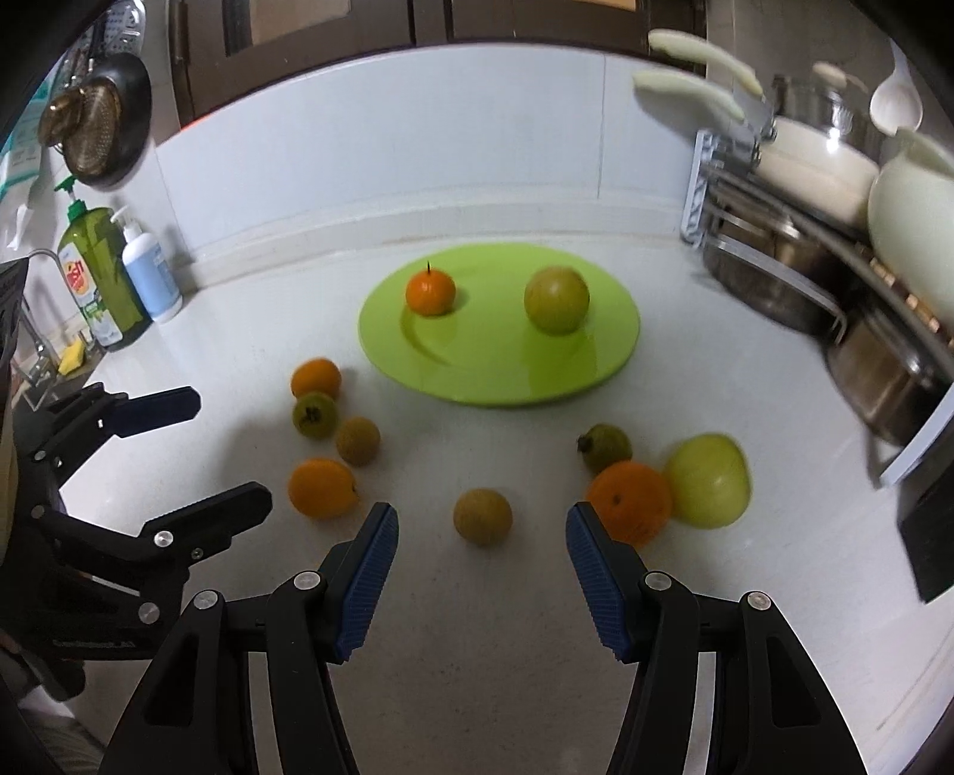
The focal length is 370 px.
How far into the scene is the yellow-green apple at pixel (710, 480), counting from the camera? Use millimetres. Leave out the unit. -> 141
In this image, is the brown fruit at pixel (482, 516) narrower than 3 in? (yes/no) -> Yes.
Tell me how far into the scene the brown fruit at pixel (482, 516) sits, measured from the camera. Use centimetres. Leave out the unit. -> 16.0
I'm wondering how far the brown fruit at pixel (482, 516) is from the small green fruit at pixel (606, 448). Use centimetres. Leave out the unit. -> 7.2
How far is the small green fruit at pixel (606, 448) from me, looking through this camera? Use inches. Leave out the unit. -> 7.0
